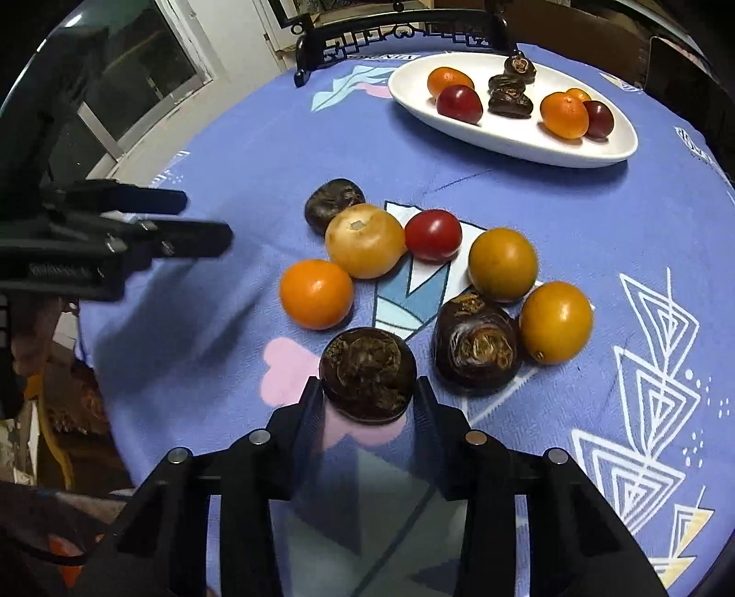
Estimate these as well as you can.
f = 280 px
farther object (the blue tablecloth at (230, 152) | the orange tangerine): blue tablecloth
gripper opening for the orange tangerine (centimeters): 3.8
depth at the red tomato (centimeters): 13.8
